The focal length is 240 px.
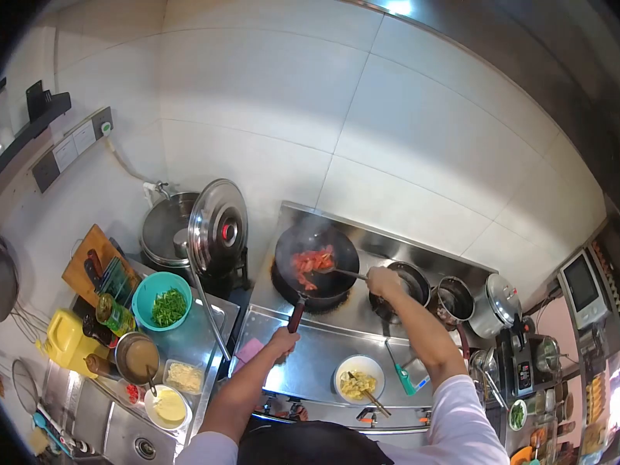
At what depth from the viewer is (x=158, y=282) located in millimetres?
750

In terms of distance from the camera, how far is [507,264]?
101.0 centimetres

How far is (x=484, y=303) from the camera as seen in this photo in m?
0.932

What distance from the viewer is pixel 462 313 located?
91.1 centimetres

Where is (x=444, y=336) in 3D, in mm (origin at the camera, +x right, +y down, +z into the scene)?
(269, 210, 391)

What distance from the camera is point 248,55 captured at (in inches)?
24.82

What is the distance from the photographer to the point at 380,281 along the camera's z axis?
588 mm

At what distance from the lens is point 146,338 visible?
61.9 cm

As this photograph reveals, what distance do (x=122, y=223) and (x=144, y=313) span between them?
0.429 metres

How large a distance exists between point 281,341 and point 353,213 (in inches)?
24.06

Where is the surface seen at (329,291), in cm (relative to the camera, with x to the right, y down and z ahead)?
(7.7, 23.2, 91.5)

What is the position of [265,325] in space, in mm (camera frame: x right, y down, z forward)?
(-177, 356, 856)

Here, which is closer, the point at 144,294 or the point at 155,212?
the point at 144,294

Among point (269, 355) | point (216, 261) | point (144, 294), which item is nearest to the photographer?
point (269, 355)

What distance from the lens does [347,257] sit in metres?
0.892

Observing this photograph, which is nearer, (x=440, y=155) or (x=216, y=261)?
(x=440, y=155)

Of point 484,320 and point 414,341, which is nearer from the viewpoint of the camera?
point 414,341

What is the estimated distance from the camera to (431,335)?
404 millimetres

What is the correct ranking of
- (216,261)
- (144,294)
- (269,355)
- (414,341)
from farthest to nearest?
(216,261)
(144,294)
(269,355)
(414,341)

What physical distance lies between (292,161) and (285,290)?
0.495 meters

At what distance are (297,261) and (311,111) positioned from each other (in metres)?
0.578

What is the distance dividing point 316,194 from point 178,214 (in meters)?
0.642

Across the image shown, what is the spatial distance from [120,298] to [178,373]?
1.038 ft
